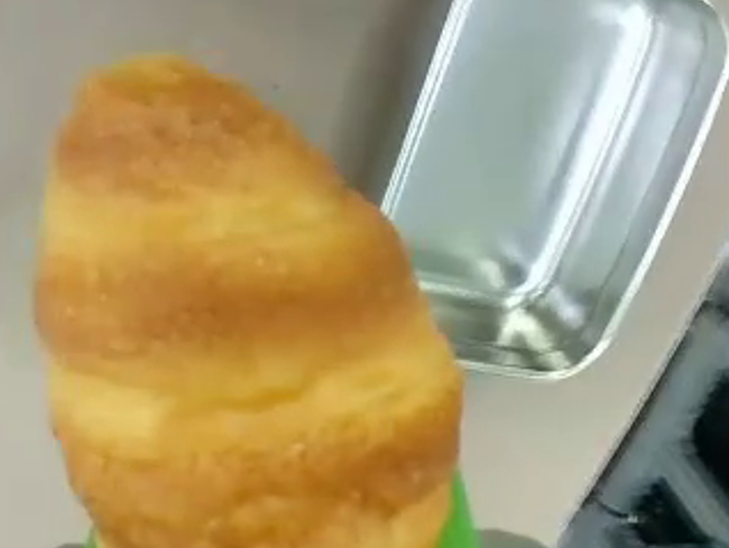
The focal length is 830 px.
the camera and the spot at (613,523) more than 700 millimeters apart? Yes.
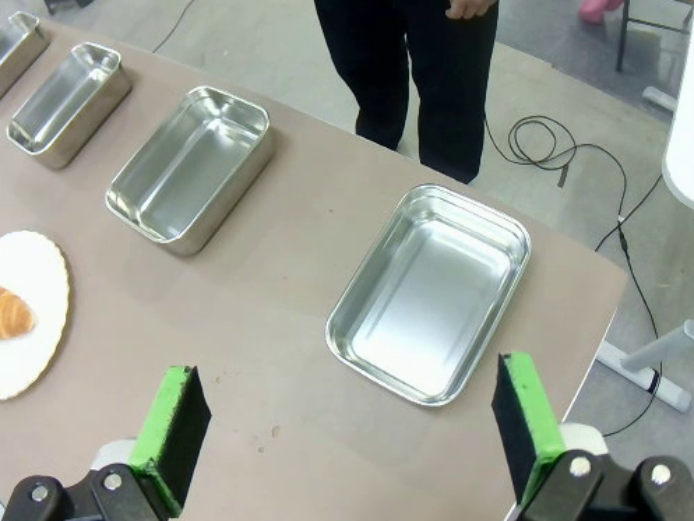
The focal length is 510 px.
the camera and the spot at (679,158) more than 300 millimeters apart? Yes.
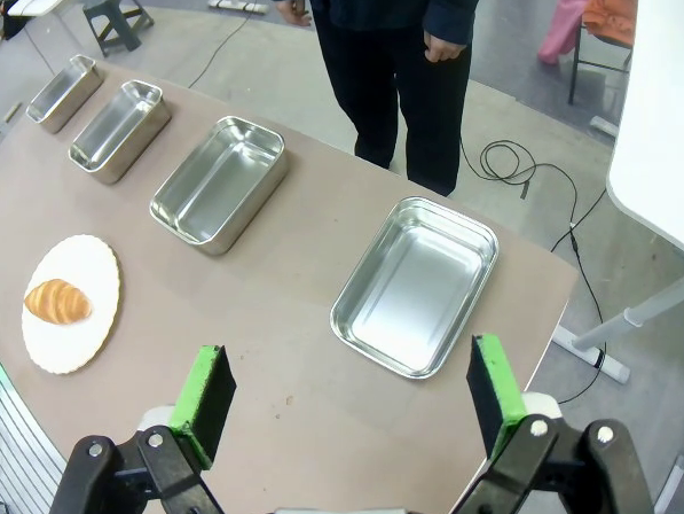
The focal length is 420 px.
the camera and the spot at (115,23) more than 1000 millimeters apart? Yes.
